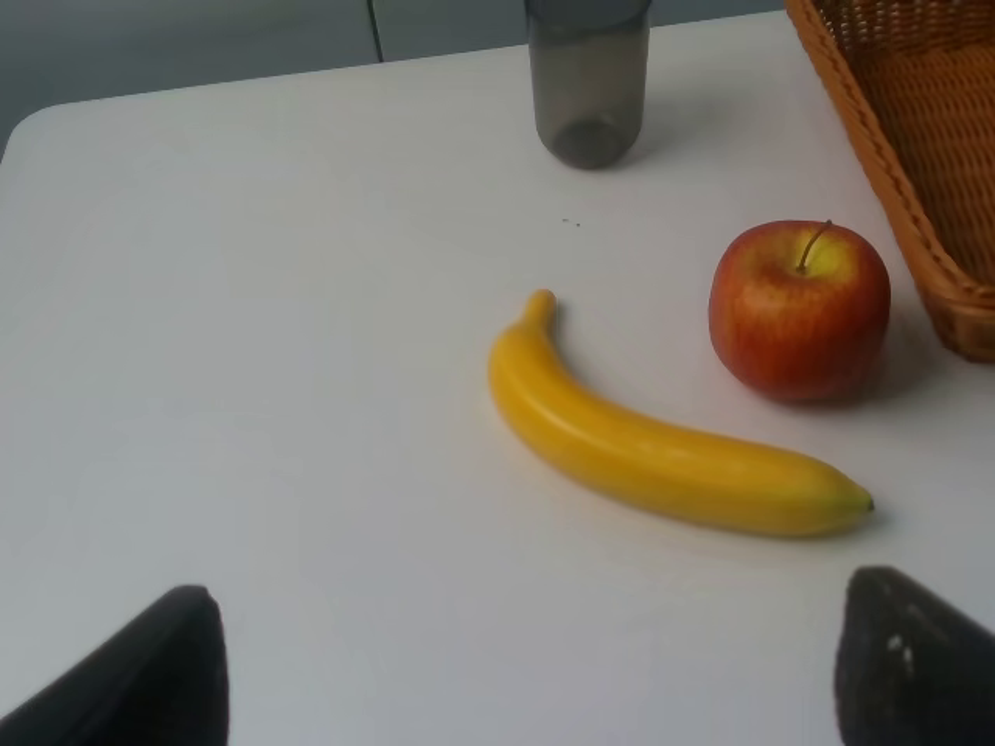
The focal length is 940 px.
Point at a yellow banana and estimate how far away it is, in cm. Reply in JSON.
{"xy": [663, 443], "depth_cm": 40.5}
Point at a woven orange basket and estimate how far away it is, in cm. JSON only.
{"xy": [918, 140], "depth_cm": 53.9}
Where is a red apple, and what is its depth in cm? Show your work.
Location: (798, 308)
Endpoints: (799, 221), (799, 403)
Size in pixels = 403 - 221 = 182 px
Real size ≈ 8.3 cm
Distance = focal length × real size / size in pixels = 940 × 8.3 / 182 = 42.9 cm
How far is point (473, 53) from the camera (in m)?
0.663
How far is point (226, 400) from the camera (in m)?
0.479
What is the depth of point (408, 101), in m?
0.627
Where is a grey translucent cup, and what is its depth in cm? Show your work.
Location: (590, 81)
Endpoints: (532, 85), (644, 85)
Size in pixels = 644 - 532 = 112 px
Real size ≈ 6.4 cm
Distance = focal length × real size / size in pixels = 940 × 6.4 / 112 = 53.7 cm
